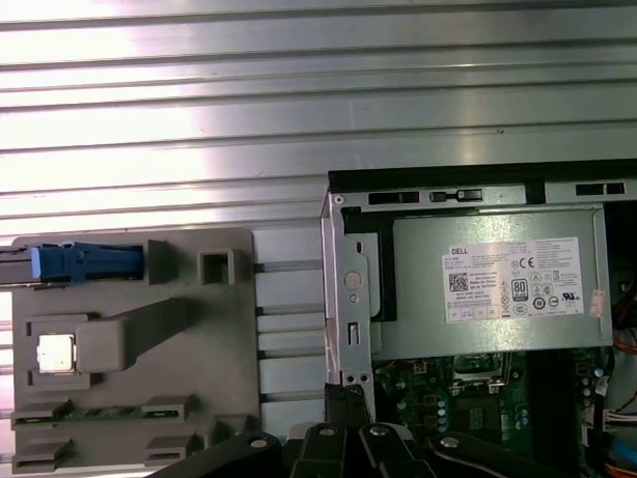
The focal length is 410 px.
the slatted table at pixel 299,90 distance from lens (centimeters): 38.5
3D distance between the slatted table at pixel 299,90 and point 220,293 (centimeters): 20.2
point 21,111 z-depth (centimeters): 38.2
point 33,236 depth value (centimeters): 37.3
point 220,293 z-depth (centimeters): 37.2
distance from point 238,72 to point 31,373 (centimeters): 32.8
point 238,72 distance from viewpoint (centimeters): 38.5
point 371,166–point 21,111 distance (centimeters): 33.3
